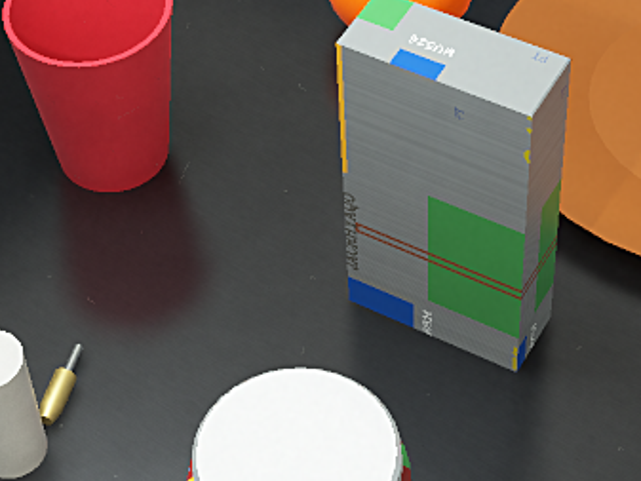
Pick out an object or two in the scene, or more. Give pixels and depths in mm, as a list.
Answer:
- plug (59, 388): 893 mm
- box (451, 175): 818 mm

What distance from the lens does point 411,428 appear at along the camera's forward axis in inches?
34.76

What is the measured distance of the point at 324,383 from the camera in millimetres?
759

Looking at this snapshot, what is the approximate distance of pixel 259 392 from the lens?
0.757m

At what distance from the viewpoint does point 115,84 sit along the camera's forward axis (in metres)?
0.910
